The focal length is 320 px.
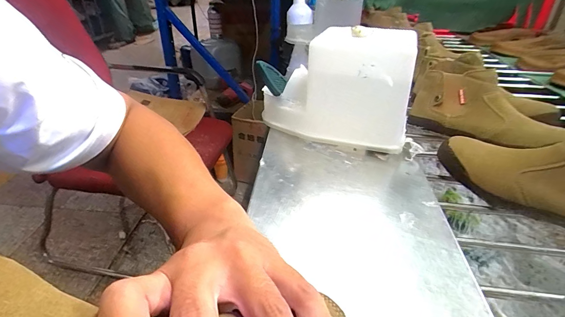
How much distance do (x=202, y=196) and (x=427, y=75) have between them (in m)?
0.526

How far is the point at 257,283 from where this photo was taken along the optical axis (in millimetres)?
169

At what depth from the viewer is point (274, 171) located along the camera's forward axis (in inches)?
18.24

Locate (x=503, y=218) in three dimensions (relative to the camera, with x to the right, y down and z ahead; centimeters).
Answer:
(46.6, 12.7, 67.1)

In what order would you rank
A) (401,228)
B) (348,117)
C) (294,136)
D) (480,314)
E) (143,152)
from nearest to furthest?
(480,314) → (143,152) → (401,228) → (348,117) → (294,136)

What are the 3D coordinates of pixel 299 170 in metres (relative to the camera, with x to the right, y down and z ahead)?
(0.025, 0.018, 0.466)

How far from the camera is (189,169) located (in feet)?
1.036

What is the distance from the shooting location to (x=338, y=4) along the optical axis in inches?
40.11

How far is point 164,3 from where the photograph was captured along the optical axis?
155.1 cm

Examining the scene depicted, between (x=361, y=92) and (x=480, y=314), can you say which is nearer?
(x=480, y=314)

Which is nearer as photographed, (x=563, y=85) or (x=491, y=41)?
(x=563, y=85)

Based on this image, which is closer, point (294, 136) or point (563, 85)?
point (294, 136)

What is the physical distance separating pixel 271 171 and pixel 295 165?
0.133 ft

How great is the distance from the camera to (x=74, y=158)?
0.296 meters

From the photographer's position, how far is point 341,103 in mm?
495

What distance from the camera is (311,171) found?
466 millimetres

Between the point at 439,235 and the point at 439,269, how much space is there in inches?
1.99

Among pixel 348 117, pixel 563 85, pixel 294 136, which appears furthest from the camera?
pixel 563 85

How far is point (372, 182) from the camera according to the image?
447 millimetres

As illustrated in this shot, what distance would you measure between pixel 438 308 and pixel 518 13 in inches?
69.11

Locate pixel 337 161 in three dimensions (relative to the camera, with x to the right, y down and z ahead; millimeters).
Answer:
(85, 4, 489)

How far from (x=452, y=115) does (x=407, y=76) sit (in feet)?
0.760

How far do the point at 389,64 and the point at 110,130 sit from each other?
0.350m
